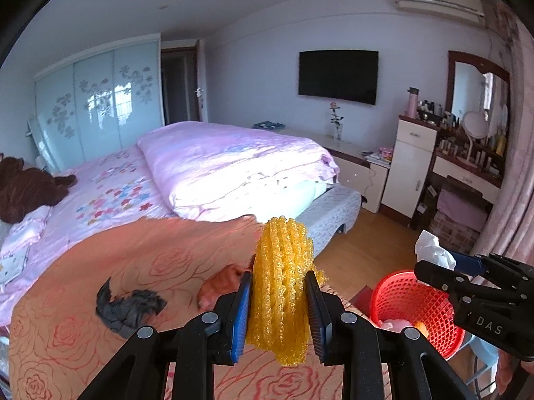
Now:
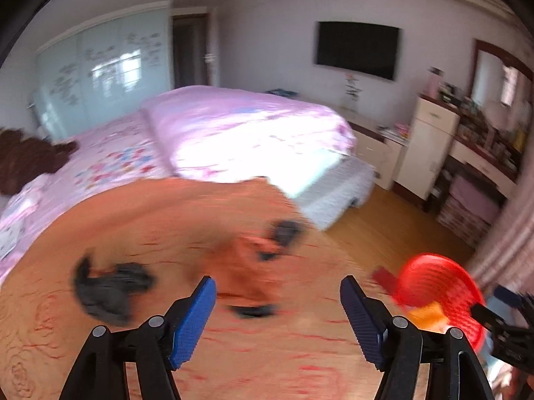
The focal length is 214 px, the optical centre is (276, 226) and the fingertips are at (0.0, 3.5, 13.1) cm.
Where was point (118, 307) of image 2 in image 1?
[136, 325]
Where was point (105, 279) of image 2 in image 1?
[126, 300]
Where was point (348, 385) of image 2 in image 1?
[324, 380]
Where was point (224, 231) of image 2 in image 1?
[220, 264]
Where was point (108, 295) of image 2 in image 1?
[129, 314]
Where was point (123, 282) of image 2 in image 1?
[141, 304]
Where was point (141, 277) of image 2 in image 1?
[154, 301]
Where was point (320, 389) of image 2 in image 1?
[299, 383]
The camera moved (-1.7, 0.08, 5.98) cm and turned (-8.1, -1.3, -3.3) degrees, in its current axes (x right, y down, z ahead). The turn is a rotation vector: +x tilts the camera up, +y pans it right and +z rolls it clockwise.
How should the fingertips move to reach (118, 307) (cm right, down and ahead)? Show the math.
Match in image 1: (136, 325)
Lens distortion: too large to triangulate
Depth by eye ~ 14.3 cm
Right of the camera ~ -14.3 cm
Down from the camera ~ 7.3 cm
Offset = (right, down, depth) - fingertips = (-14.3, 7.3, 14.3) - (0.0, 3.5, 13.1) = (-14.3, 3.8, 1.2) cm
Between the fingers? no
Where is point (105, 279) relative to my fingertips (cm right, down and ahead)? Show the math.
Match in image 1: (126, 300)
Lens distortion: too large to triangulate
Depth by eye ~ 13.6 cm
Right of the camera ~ -14.8 cm
Down from the camera ~ 4.6 cm
Offset = (right, down, depth) - fingertips = (-14.8, 4.6, 13.6) - (0.0, 3.5, 13.1) = (-14.8, 1.1, 0.5) cm
Between the fingers? no
